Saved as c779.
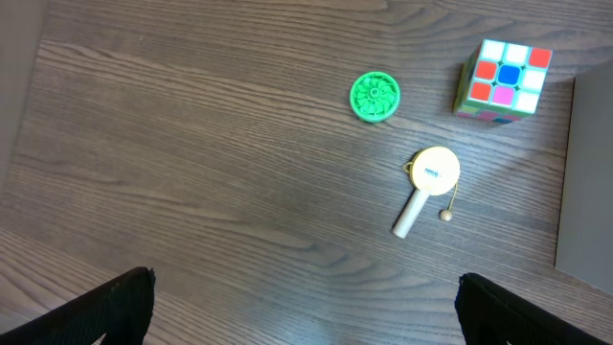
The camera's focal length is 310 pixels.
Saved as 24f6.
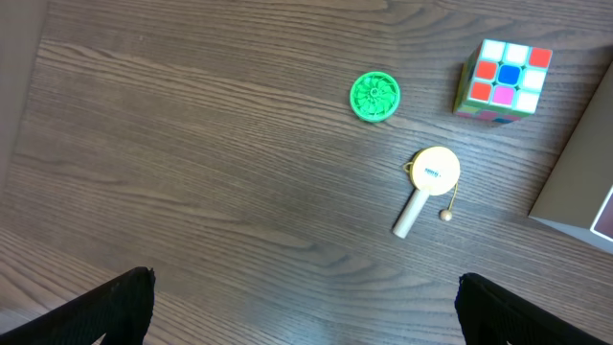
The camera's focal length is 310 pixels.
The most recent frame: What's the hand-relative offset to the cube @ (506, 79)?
It's 17.2 centimeters right, 2.8 centimeters up and 20.5 centimeters forward.
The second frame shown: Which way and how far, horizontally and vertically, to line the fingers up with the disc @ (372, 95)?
Roughly 6.8 centimeters right and 0.2 centimeters up.
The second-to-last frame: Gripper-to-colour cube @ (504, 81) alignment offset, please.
The offset is 17.1 centimeters right and 2.6 centimeters up.
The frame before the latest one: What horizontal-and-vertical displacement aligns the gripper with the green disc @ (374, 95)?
Go 7.0 centimeters right and 0.2 centimeters up.
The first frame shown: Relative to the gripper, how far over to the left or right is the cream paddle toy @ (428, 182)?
12.3 centimeters right or so.
